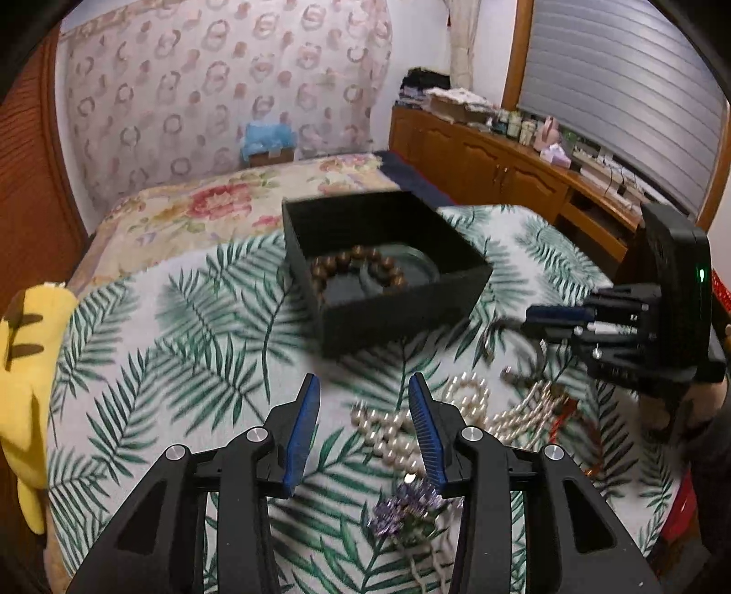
In camera coordinates, the spot at (188, 382) has a depth of 16.3 cm.
The estimated depth of the spot at (546, 279) from the camera is 27.9 cm.
In this image, the depth of the spot at (360, 362) is roughly 19.0 cm.
